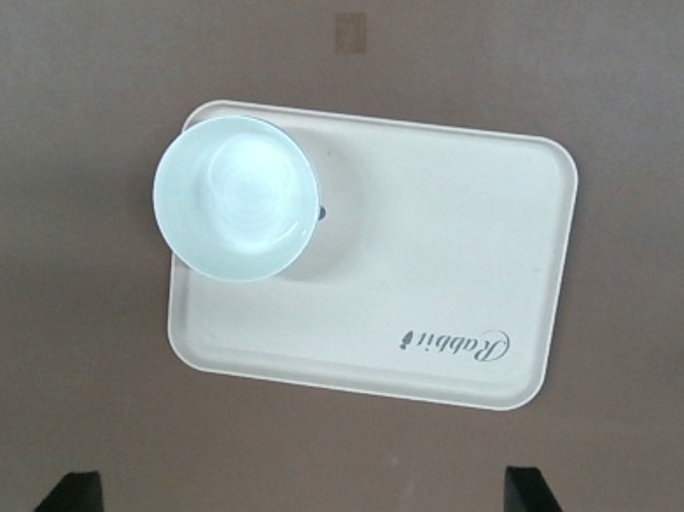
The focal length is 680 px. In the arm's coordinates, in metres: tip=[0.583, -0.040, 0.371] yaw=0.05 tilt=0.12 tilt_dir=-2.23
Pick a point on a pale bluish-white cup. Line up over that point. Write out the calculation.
Pale bluish-white cup: pixel (237, 205)
Going straight down, the gripper lands at: (374, 219)
Gap right in the picture ≈ -0.105 m
Gap up in the picture ≈ 0.014 m
Picture right, in the arm's axes = (cos(yaw), sin(yaw)) = (cos(0.05), sin(0.05)) = (0.999, 0.050)
Picture up, in the arm's axes = (-sin(yaw), cos(yaw)) = (-0.050, 0.999)
Move = gap right × picture right + gap up × picture up = -0.105 × (0.999, 0.050) + 0.014 × (-0.050, 0.999) = (-0.106, 0.009) m
Goal = tip + move = (0.583, -0.040) + (-0.106, 0.009) = (0.477, -0.031) m
Length of the move = √((-0.106)² + 0.009²) = 0.106 m
Already lined up (within 0.02 m)? 0.106 ≥ 0.02, so no
